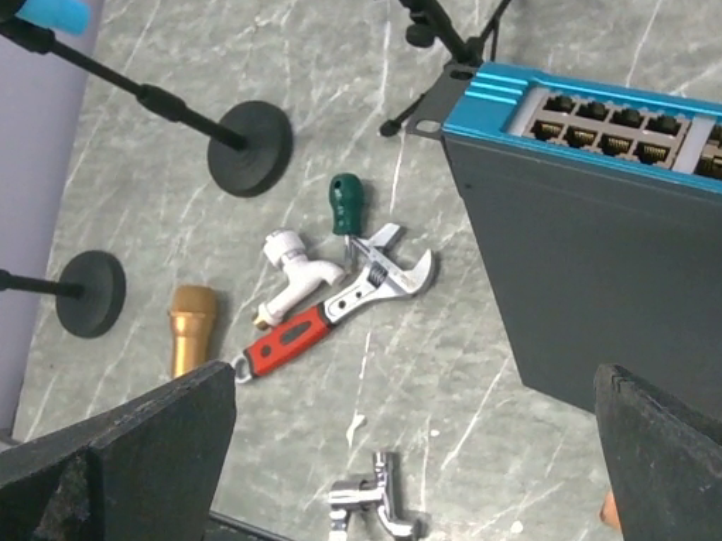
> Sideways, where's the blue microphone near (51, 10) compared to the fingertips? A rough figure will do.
Close to 26 cm to the left.
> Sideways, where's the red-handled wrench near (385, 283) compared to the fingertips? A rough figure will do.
Close to 4 cm to the left.
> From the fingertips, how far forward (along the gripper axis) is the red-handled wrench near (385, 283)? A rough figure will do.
Still 30 cm.
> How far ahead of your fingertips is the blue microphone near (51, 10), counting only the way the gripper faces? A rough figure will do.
Looks like 33 cm.
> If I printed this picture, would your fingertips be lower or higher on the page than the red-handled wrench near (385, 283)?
The fingertips are lower in the picture.
